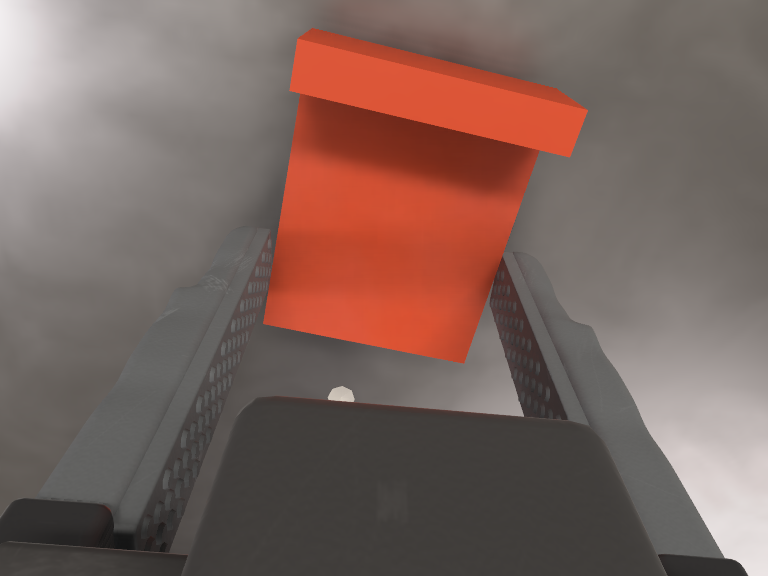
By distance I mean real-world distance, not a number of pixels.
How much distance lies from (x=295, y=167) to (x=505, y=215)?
2.18 inches

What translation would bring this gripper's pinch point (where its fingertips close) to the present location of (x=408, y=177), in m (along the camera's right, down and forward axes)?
(0.006, -0.022, -0.016)

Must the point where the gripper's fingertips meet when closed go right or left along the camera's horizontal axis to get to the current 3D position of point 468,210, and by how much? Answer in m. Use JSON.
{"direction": "right", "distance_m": 0.022}

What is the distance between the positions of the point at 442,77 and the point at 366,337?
0.263 ft

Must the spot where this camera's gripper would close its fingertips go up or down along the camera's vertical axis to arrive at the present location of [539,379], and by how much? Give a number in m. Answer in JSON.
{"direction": "down", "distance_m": 0.024}

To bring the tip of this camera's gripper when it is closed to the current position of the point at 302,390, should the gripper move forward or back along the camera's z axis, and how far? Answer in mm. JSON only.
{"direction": "forward", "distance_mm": 39}

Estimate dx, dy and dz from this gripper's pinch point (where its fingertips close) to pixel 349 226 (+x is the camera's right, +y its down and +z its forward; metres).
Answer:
(-0.009, -0.010, -0.010)

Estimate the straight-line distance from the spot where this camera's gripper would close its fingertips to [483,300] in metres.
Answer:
0.030

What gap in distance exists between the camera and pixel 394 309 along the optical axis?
0.170 m

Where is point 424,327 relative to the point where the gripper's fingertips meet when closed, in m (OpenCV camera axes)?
(0.012, 0.017, 0.004)

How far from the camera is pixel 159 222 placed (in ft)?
0.587

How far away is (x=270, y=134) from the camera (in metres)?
0.167

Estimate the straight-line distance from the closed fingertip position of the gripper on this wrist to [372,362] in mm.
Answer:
46

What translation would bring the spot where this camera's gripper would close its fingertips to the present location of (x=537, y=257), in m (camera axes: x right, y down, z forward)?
(0.047, -0.003, 0.015)

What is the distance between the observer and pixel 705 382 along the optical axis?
0.205 m

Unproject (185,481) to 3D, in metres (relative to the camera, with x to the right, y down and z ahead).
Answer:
(-0.032, 0.031, 0.096)

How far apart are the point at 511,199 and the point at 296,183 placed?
0.055 m

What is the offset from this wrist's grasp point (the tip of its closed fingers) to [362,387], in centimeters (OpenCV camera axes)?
(-0.7, 4.0, 3.8)

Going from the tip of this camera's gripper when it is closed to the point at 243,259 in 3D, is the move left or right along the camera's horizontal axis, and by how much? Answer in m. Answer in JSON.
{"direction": "left", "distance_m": 0.034}

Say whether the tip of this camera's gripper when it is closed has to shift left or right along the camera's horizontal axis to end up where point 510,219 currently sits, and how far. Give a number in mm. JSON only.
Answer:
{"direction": "right", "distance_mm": 33}
